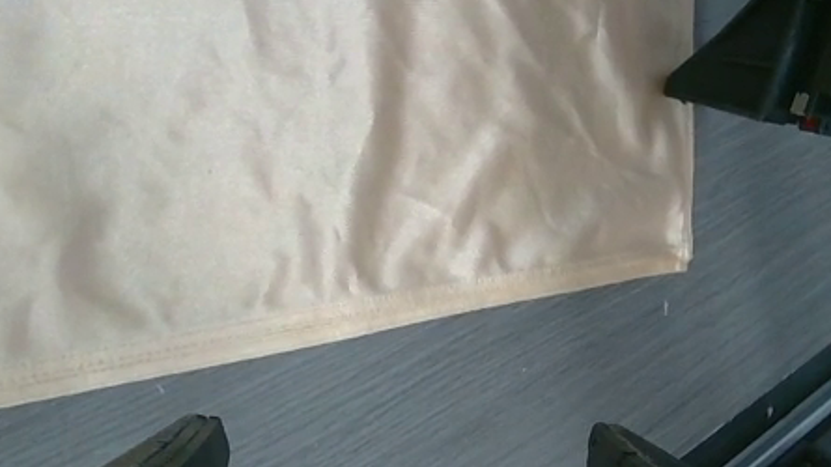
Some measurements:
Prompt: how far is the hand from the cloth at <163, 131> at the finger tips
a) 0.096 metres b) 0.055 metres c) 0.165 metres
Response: c)

